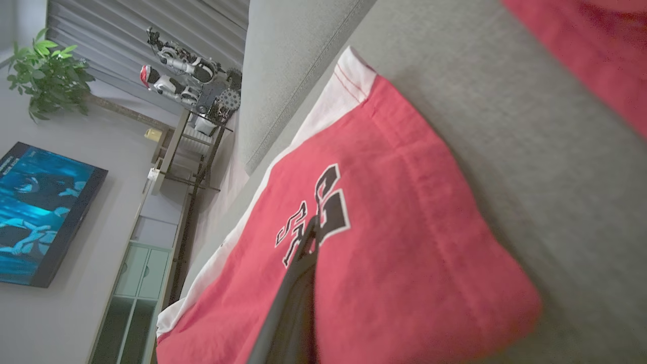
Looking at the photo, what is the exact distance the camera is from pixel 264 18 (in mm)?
780

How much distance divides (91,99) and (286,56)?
3.418m

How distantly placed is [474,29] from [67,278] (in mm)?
2677

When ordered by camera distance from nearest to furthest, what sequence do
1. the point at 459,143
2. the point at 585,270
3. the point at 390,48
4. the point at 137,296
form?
the point at 585,270 < the point at 459,143 < the point at 390,48 < the point at 137,296

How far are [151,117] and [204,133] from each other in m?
0.640

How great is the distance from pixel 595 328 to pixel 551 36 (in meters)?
0.099

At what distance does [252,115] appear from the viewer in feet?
1.760

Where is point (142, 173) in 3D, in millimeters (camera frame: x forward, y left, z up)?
(2630, 1937, 310)

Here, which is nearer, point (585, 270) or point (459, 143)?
point (585, 270)

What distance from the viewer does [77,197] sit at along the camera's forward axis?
81.59 inches

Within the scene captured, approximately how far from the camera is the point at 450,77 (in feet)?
0.394

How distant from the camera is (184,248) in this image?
2.467m

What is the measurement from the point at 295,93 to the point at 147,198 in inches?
91.06

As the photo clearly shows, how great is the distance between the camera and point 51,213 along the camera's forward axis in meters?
1.897

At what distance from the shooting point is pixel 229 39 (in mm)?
2982

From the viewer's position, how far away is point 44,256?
1.731 m

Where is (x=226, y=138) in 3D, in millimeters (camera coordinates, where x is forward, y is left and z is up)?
(2528, 994, 654)

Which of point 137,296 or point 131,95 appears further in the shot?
point 131,95

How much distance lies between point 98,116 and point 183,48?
1.267 m

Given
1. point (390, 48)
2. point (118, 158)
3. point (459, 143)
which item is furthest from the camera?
point (118, 158)

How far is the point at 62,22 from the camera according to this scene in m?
2.523

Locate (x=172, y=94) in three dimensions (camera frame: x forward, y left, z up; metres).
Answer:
(2.986, 1.839, 1.317)

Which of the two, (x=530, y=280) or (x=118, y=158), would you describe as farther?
(x=118, y=158)
